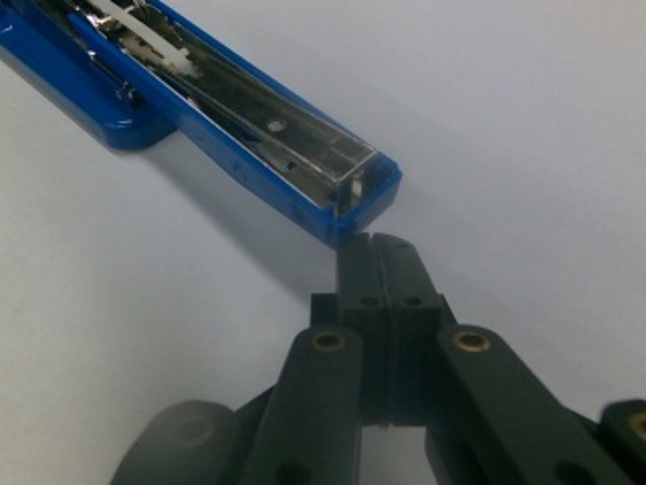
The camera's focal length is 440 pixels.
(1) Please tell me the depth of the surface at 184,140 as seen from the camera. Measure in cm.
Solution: 15.3 centimeters
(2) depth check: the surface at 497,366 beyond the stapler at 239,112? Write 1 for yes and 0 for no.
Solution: 0
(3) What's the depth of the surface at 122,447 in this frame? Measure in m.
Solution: 0.103 meters
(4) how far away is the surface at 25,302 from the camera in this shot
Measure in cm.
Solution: 12.1 centimeters
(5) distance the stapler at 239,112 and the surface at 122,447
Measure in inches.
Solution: 3.4 inches
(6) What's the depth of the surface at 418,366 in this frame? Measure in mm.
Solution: 76 millimeters
